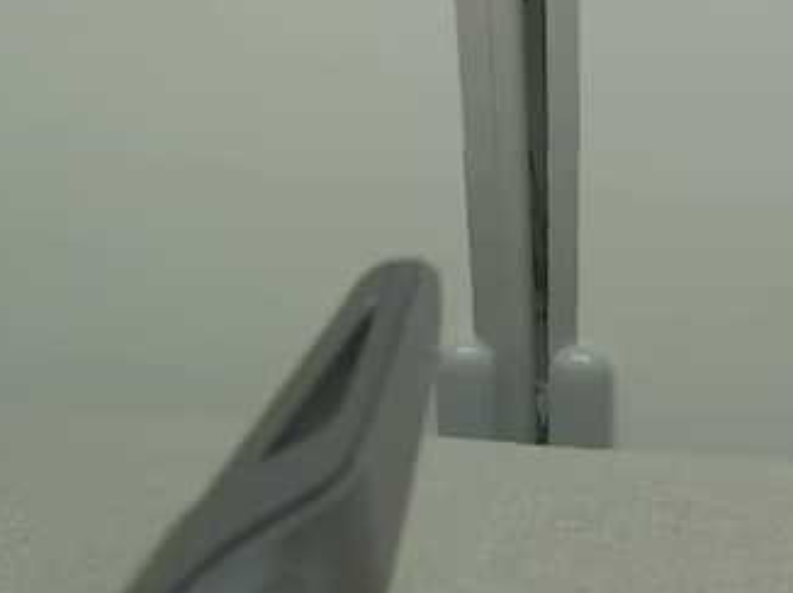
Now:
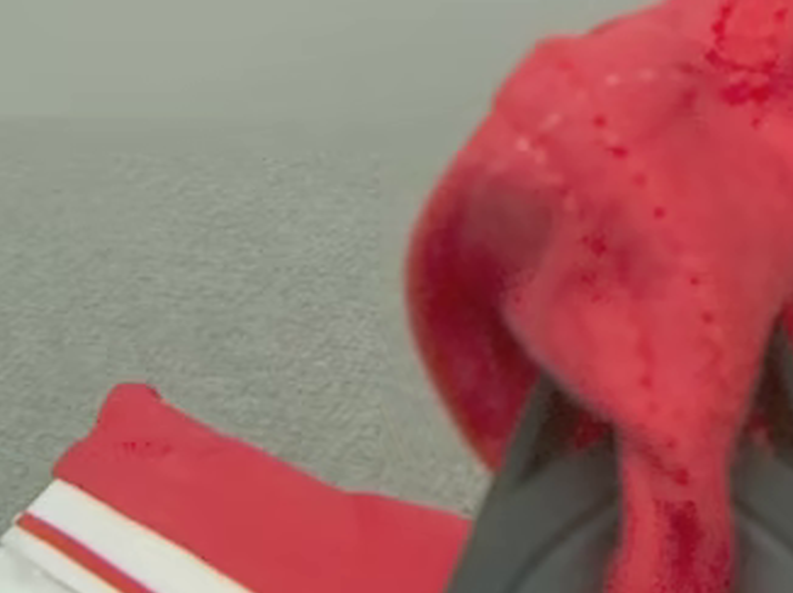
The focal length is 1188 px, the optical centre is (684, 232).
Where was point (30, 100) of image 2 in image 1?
out of view
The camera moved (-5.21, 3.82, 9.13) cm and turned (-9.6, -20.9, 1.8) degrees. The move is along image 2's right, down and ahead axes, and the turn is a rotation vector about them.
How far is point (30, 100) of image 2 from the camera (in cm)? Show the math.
Match in image 1: out of view, so can't triangulate
Depth by eye ≈ 99.2 cm
